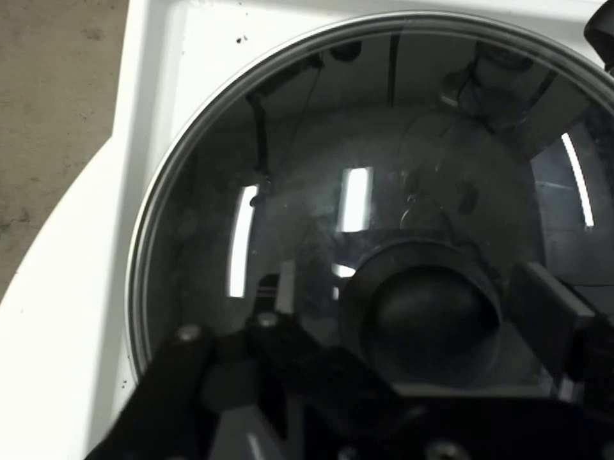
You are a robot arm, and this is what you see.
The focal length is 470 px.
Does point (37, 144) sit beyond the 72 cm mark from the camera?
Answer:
yes
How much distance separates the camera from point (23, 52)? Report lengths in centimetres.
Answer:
111.9 cm
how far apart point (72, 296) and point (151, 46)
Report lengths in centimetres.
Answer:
18.9 cm
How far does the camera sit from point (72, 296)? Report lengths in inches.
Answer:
13.8 in
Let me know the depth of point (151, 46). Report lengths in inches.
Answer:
12.8 in
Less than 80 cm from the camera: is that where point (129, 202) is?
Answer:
yes
